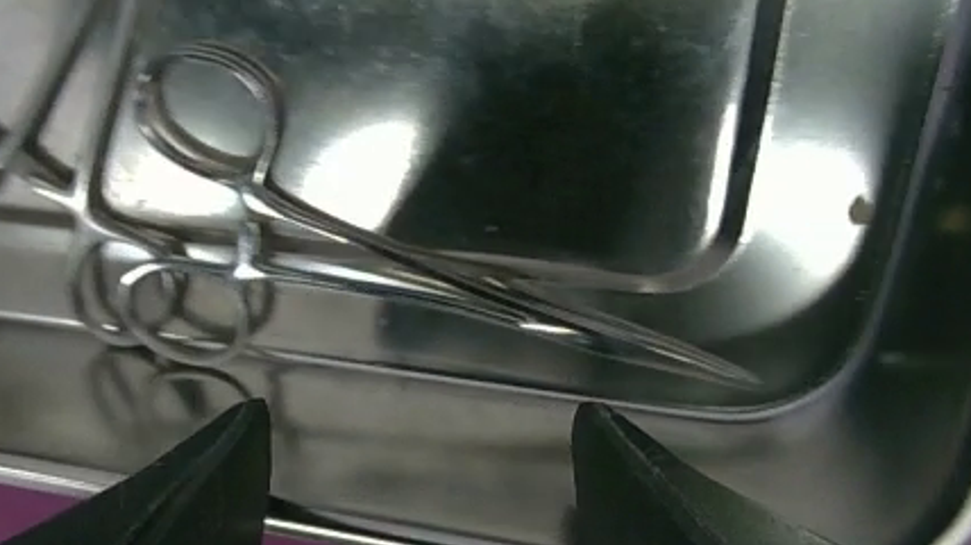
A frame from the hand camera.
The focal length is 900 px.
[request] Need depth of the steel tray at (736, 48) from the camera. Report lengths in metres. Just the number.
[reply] 0.140
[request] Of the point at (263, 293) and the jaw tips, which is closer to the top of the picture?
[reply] the point at (263, 293)
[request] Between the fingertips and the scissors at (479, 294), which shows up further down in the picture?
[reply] the fingertips
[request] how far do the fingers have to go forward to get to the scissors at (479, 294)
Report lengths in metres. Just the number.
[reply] 0.031
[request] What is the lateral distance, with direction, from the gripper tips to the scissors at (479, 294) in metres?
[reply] 0.011 to the right
